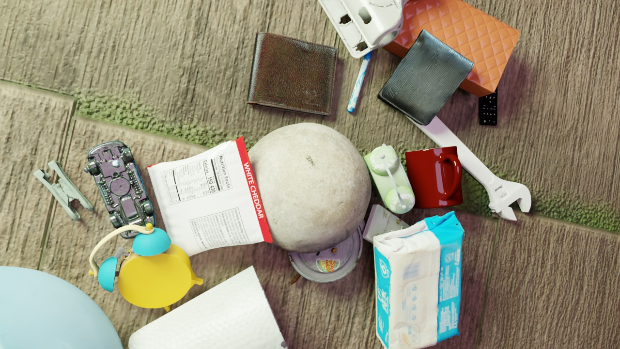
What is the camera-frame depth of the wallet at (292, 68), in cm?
61.5
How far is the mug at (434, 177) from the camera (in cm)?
63.0
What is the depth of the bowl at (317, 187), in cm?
56.0
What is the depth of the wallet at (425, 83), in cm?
62.8
